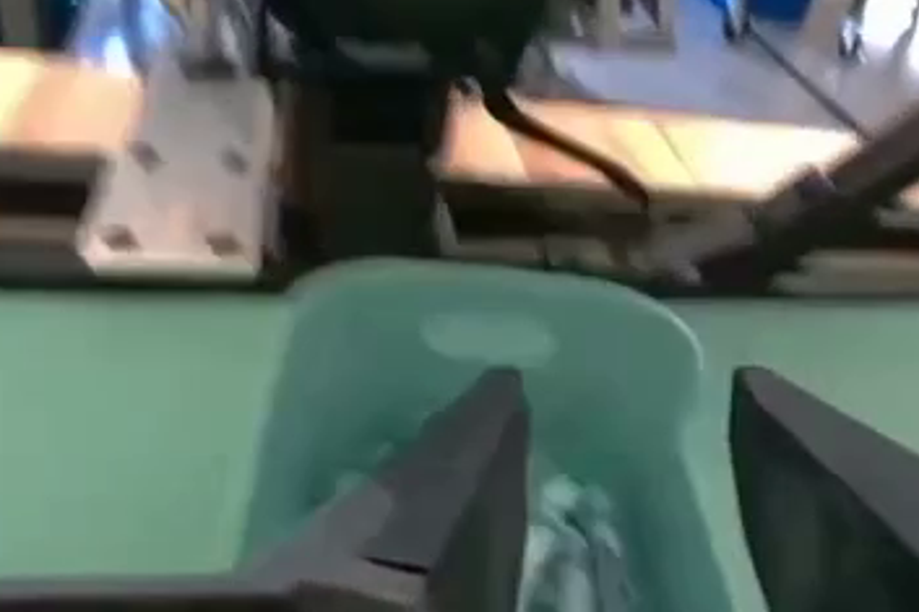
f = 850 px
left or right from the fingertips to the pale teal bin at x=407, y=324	Left.
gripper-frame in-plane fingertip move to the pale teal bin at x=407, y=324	4.5 cm left, 2.6 cm down.
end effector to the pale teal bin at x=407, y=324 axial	8.5 cm.
